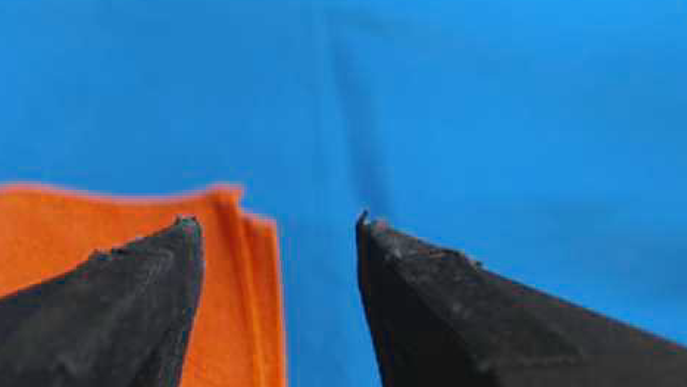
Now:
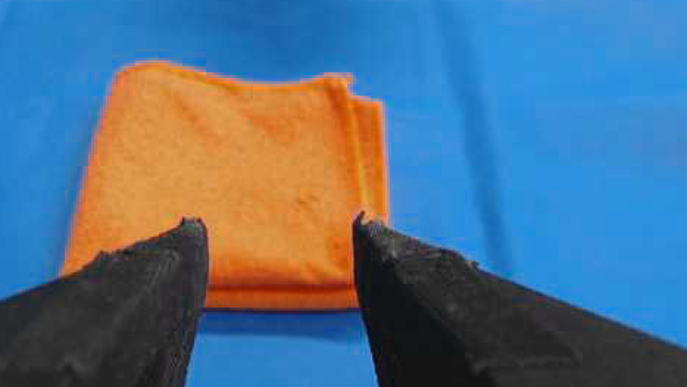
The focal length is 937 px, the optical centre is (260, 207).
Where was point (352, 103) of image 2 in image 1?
[243, 220]
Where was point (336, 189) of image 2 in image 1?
[228, 337]
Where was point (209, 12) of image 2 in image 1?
[84, 84]
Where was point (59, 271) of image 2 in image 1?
out of view
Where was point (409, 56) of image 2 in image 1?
[309, 135]
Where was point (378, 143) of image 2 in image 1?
[274, 270]
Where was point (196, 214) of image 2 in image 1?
hidden
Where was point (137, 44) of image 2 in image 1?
[2, 134]
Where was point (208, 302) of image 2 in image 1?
out of view
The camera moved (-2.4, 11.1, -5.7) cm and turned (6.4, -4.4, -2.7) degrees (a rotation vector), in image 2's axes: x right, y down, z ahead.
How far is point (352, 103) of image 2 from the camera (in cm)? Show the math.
Match in image 1: (243, 220)
Lens distortion: small
With the camera's turn undone = (243, 220) rotated by (-6.4, 4.4, 2.7) degrees = (312, 326)
Shift in y = 326 - 103 = 223 px
Pixels from centre = 326 - 207 = 119 px
Depth = (focal length · move down - pixels from centre · move ahead) / shift = (937 · 11.1 - 119 · (-5.7)) / 223 = (10400.7 - (-678.3)) / 223 = 11079 / 223 = 49.7 cm
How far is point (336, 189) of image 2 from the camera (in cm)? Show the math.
Match in image 1: (228, 337)
Lens distortion: small
With the camera's turn undone = (228, 337) rotated by (-6.4, 4.4, 2.7) degrees = (291, 446)
Shift in y = 446 - 189 = 257 px
Pixels from centre = 446 - 207 = 239 px
Depth = (focal length · move down - pixels from centre · move ahead) / shift = (937 · 11.1 - 239 · (-5.7)) / 257 = (10400.7 - (-1362.3)) / 257 = 11763 / 257 = 45.8 cm
